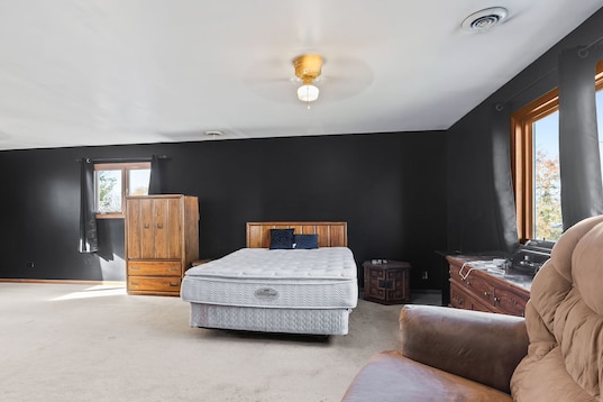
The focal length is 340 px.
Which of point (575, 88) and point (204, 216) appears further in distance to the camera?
point (204, 216)

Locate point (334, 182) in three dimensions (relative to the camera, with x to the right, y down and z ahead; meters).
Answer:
(0.49, -0.28, 5.19)

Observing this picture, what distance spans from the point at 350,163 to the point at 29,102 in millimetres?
3999

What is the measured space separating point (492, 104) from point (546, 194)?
1.00m

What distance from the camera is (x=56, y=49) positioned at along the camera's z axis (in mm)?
2388

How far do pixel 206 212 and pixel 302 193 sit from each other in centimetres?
161

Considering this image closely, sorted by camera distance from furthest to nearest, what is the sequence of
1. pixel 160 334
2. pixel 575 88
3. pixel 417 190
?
pixel 417 190 → pixel 160 334 → pixel 575 88

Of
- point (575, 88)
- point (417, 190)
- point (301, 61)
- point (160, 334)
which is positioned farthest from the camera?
point (417, 190)

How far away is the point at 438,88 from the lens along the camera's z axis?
3.32m

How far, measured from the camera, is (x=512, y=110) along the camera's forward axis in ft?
10.4

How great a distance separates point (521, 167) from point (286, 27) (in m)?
2.47

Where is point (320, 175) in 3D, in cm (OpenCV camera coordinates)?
(28, -38, 521)

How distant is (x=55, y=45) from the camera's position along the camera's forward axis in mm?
2327

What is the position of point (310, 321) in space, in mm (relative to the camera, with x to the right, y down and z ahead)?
(74, 1059, 2924)

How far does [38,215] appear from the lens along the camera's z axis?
5725mm

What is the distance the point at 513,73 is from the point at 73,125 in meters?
4.97

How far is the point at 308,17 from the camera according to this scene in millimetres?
2061

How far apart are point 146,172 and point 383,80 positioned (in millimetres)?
4184

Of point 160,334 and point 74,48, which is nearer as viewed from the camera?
point 74,48

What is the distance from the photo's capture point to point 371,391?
118 centimetres

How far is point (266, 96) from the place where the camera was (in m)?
3.44

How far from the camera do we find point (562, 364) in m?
1.13
